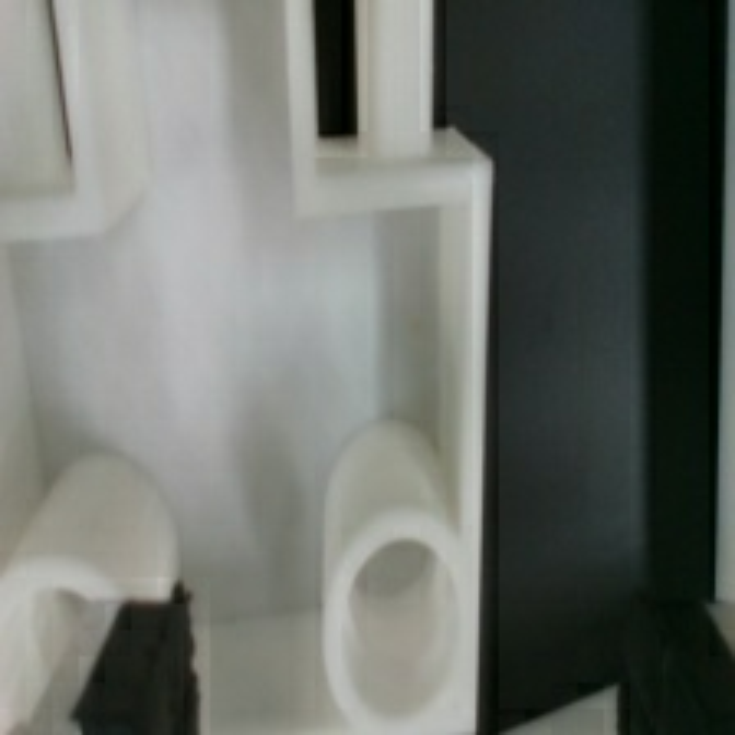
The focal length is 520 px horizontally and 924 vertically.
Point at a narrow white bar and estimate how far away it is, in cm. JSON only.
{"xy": [395, 37], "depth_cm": 9.5}
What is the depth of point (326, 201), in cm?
9.0
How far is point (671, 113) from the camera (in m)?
0.122
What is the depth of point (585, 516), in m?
0.142
